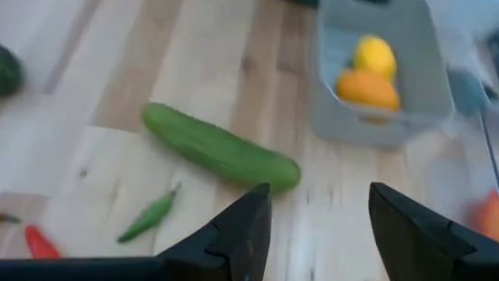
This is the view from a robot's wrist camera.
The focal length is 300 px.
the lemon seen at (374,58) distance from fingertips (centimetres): 29.7
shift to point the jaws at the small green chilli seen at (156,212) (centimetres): left 13.1; down 9.1
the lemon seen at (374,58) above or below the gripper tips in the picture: above
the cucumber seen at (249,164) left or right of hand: left
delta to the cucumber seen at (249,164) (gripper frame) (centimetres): left 5.0; down 5.6; forward 15.2
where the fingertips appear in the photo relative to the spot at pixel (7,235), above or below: above
